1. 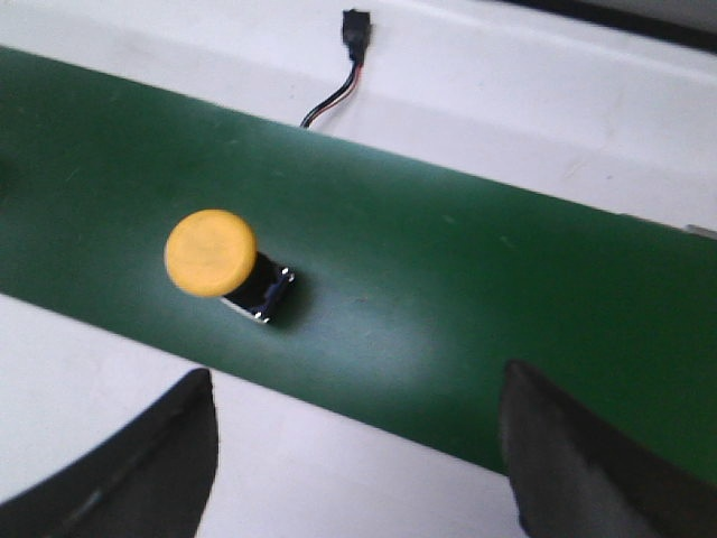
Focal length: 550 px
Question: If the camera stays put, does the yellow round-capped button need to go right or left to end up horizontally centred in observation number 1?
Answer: right

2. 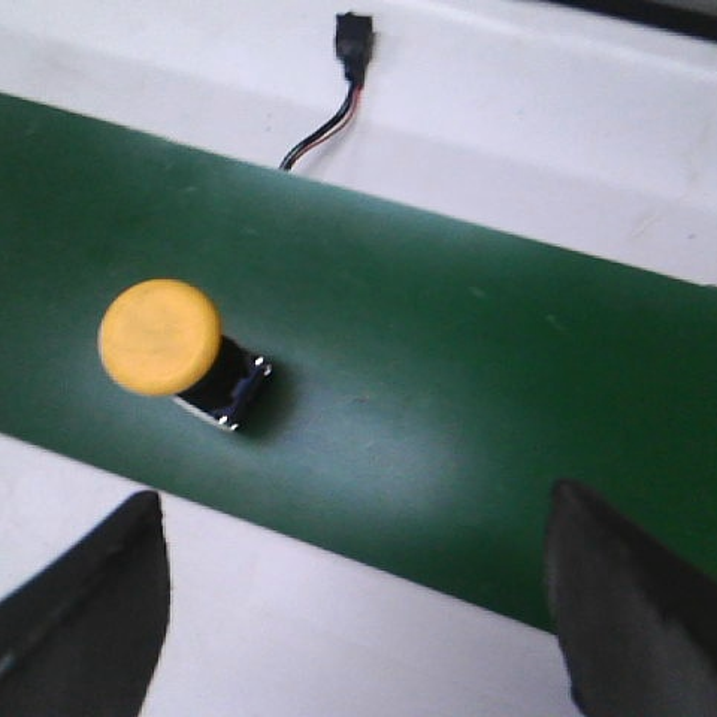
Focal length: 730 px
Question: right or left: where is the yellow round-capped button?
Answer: left

